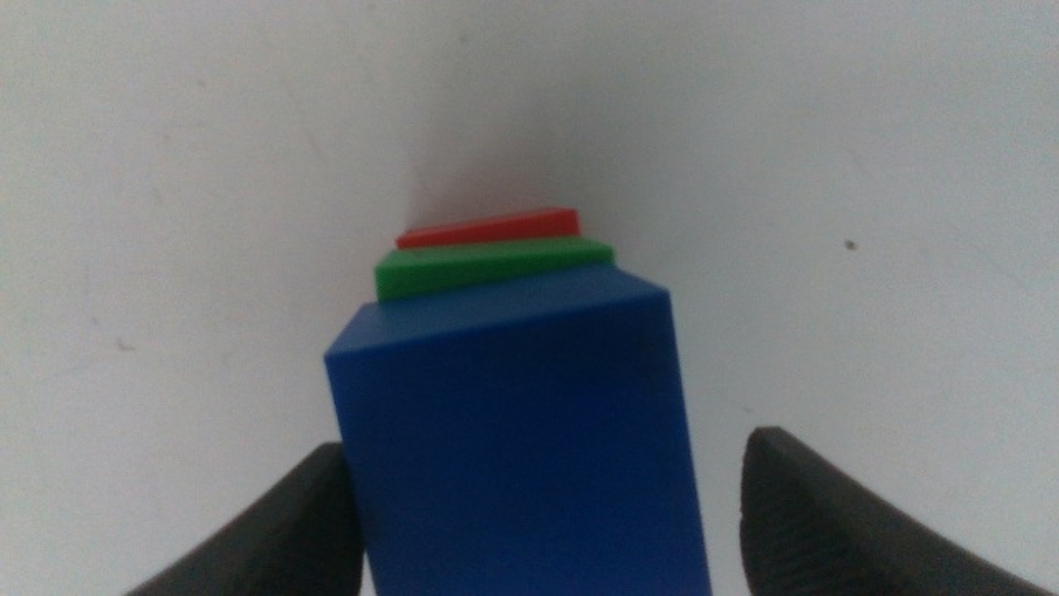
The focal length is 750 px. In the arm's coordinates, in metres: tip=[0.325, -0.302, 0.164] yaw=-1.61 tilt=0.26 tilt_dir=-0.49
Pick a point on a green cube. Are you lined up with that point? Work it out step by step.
Green cube: at (493, 264)
Spot straight below the gripper: (561, 481)
Gap right in the picture: about -0.004 m
Gap up in the picture: about 0.029 m
Picture right, in the arm's axes = (cos(yaw), sin(yaw)) = (cos(-1.61), sin(-1.61)) = (-0.039, -0.999)
Picture up, in the arm's axes = (-sin(yaw), cos(yaw)) = (0.999, -0.039)
Move = gap right * picture right + gap up * picture up = -0.004 * (-0.039, -0.999) + 0.029 * (0.999, -0.039) = (0.029, 0.003) m
Target = tip + move = (0.325, -0.302) + (0.029, 0.003) = (0.354, -0.299) m
Distance to move = sqrt(0.029^2 + 0.003^2) = 0.029 m
Lined up (within 0.02 m)? 0.029 >= 0.02, so no
